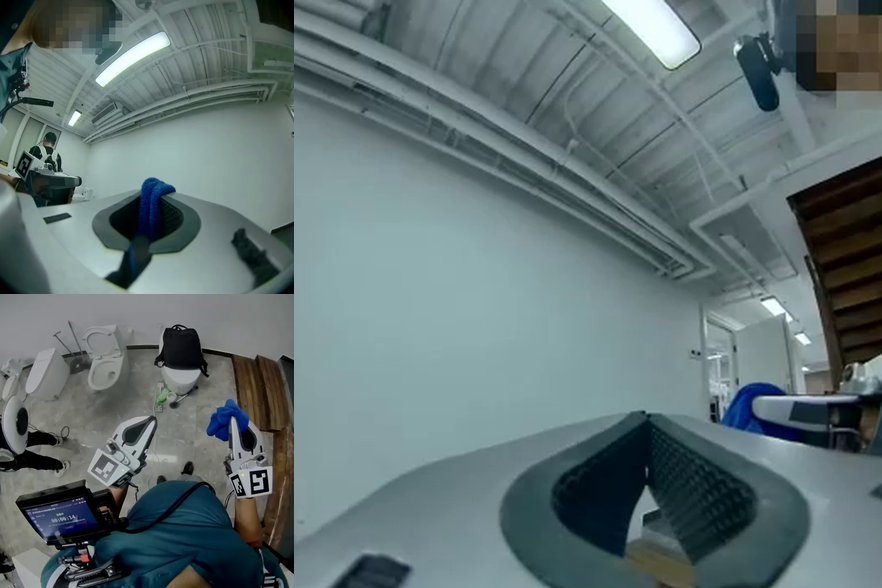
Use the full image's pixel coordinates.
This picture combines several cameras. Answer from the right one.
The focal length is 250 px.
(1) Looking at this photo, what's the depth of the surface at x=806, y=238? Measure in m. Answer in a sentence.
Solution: The surface at x=806, y=238 sits about 1.52 m away.
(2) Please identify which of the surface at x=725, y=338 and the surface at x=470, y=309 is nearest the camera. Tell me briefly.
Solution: the surface at x=470, y=309
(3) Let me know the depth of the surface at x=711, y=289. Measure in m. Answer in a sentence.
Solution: I'd say 2.81 m.
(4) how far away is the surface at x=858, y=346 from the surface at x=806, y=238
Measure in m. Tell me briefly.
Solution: Roughly 1.27 m.
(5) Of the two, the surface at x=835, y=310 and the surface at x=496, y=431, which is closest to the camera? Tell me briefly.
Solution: The surface at x=496, y=431, by the look of it.
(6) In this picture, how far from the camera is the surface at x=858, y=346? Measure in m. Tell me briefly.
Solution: 1.56 m.
